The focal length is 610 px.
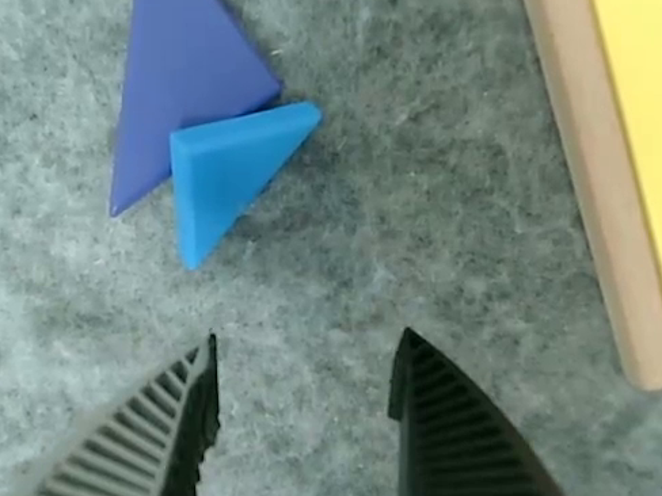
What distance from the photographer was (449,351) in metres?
0.159

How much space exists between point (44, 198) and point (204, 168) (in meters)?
0.045

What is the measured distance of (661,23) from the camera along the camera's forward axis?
0.142 meters

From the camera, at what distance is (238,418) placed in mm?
158

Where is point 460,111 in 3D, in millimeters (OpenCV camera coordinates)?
(31, -33, 151)

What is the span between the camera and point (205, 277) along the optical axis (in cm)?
15.2

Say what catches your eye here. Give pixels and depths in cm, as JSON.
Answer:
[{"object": "bench", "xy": [309, 292], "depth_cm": 15.5}]

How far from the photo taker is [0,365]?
5.98 inches

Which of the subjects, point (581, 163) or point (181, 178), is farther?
point (581, 163)

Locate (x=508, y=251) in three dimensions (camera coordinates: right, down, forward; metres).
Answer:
(0.044, 0.001, 0.157)

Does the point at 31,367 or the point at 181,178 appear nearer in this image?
the point at 181,178

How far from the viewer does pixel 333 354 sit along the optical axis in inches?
6.19

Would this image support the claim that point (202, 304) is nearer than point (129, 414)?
No

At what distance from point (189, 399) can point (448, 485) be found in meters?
0.044

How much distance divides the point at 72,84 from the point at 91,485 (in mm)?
99

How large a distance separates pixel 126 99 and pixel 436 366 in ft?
0.287

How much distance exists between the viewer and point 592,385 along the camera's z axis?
16.3 centimetres

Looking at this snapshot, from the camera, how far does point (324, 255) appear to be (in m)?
0.154
